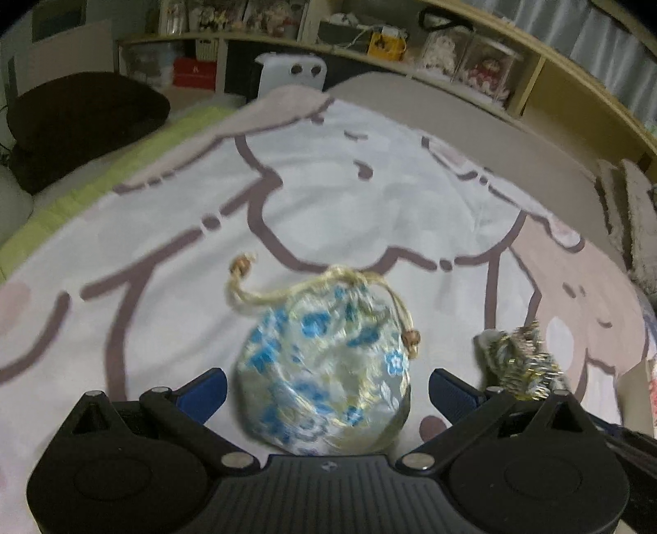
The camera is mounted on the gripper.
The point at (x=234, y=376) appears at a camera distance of 14.3 cm.
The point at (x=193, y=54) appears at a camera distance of 84.1 cm.
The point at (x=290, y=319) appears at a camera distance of 14.5 cm.
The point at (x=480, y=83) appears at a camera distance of 67.0 cm.
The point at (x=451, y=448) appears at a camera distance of 6.4 cm.
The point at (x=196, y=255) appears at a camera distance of 17.6 cm.
